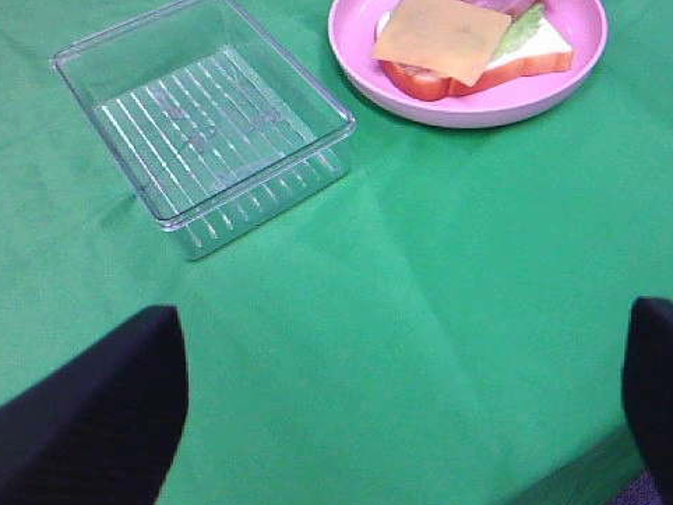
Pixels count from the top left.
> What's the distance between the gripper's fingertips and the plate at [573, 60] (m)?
0.429 meters
